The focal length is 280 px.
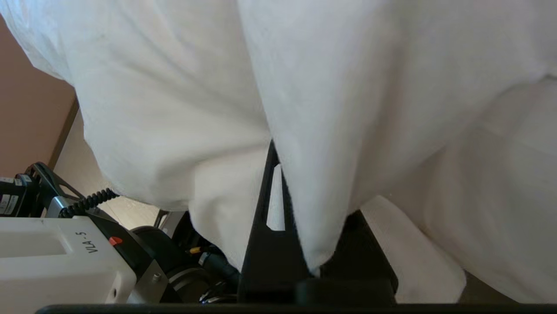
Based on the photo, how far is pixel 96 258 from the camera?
1.194ft

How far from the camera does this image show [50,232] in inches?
15.06

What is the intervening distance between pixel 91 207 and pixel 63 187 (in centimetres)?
13.1

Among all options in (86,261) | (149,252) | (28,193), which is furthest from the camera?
(28,193)

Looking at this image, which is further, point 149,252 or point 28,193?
point 28,193

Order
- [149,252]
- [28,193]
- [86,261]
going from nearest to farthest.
[86,261], [149,252], [28,193]

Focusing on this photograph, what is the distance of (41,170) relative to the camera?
1.894ft

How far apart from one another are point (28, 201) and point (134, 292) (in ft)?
1.33

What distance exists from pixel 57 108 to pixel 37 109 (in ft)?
0.33

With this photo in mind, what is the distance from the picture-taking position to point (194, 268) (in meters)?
0.47

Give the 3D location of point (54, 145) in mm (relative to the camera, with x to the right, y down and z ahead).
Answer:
(-1502, -97, 1865)

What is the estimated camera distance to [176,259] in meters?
0.48

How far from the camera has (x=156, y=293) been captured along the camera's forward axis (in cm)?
34.1

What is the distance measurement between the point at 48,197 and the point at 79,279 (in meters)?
0.30

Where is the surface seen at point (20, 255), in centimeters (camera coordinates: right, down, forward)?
(-30.6, 11.2, 33.0)

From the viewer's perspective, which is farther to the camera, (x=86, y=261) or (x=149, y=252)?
(x=149, y=252)

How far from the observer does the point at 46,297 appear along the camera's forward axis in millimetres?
306

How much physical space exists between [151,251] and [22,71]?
187.0cm

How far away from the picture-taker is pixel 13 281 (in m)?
0.28

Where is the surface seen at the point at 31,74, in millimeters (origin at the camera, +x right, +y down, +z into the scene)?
(-1475, -510, 1663)

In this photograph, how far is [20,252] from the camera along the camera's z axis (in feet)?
1.10

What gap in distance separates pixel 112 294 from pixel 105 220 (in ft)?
0.53
